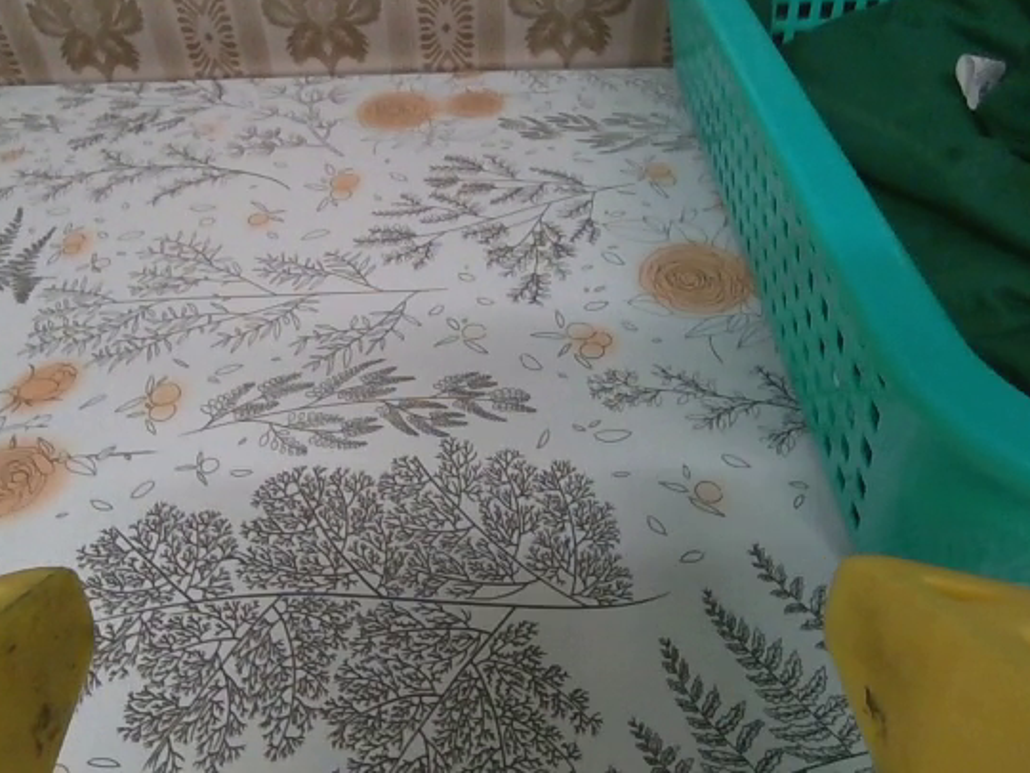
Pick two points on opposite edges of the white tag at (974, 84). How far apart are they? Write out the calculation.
Actual size ≈ 1.9 cm
Endpoints: (968, 105), (984, 56)
Apparent size = √((984 − 968)² + (105 − 56)²) = 52 px
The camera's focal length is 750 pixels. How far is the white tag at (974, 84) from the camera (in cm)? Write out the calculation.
Distance from the camera = focal length × actual size / apparent size = 750 × 1.9 / 52 = 27.4 cm
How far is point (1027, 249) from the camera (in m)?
0.211
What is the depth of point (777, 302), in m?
0.234
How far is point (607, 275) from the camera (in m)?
0.281
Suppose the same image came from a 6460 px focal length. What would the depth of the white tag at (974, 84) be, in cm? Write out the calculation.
Distance from the camera = focal length × actual size / apparent size = 6460 × 1.9 / 52 = 236.0 cm
